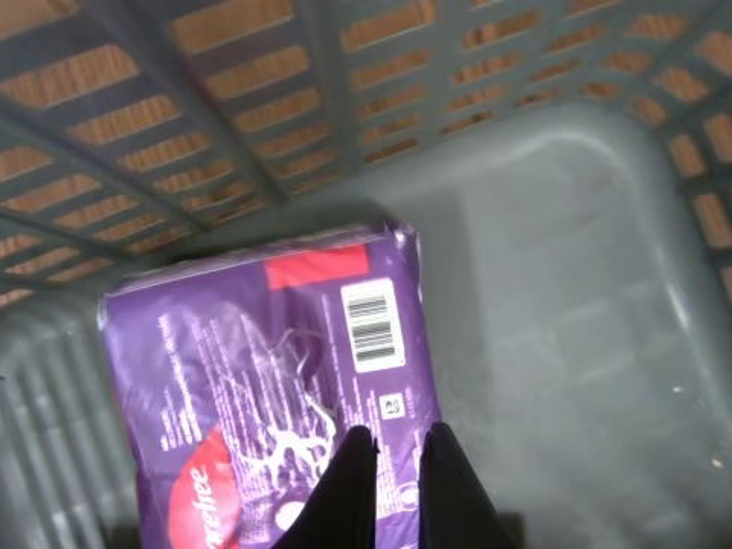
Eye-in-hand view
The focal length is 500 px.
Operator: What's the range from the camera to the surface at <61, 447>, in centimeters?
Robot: 24.8
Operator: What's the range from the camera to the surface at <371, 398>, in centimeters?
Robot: 18.3
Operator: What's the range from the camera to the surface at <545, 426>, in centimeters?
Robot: 24.1
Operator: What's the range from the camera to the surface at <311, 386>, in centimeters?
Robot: 18.4
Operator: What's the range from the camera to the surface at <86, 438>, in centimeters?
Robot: 24.6
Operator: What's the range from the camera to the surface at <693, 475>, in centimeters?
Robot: 23.5
